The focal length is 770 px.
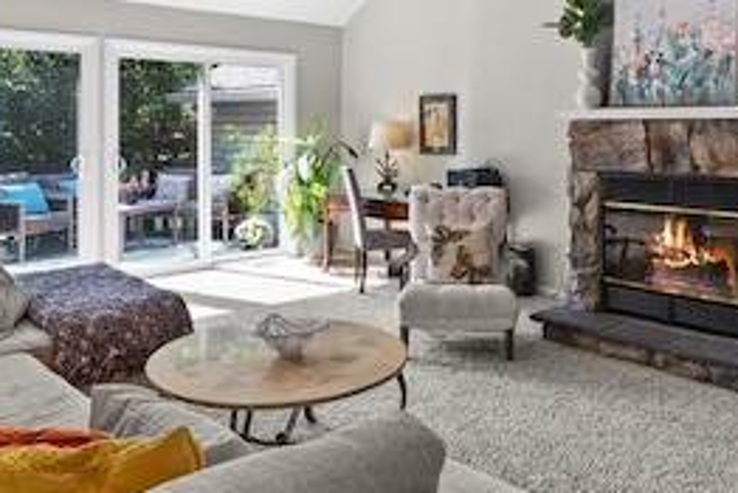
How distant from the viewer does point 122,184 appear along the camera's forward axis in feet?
21.1

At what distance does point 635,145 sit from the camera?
14.1 feet

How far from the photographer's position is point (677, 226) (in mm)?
4309

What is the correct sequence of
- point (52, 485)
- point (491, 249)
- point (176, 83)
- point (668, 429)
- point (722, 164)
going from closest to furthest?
point (52, 485) → point (668, 429) → point (722, 164) → point (491, 249) → point (176, 83)

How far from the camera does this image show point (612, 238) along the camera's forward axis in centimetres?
462

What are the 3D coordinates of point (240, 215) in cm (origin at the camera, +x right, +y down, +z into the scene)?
(-117, -33, 730)

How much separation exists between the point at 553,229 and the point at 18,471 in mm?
4975

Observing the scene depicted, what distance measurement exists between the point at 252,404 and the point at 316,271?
4.34 metres

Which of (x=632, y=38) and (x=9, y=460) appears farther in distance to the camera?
(x=632, y=38)

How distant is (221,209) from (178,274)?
0.79 meters

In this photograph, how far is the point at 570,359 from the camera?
13.9 feet

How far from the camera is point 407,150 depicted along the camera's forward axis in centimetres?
672

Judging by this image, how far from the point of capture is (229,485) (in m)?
0.99

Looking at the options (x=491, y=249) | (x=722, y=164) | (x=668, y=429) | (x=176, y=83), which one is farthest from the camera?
(x=176, y=83)

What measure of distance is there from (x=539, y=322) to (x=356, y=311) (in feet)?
4.27

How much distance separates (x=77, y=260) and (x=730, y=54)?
16.2 feet

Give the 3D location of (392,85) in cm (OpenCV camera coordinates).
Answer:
(24, -150, 690)

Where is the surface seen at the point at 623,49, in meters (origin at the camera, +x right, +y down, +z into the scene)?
(1.55, -1.20, 4.41)

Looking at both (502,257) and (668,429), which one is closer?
(668,429)

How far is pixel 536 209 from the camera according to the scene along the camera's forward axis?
5.82 m

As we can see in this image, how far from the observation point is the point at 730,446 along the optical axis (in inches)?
122

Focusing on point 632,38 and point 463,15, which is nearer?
point 632,38

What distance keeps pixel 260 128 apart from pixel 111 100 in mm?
1490
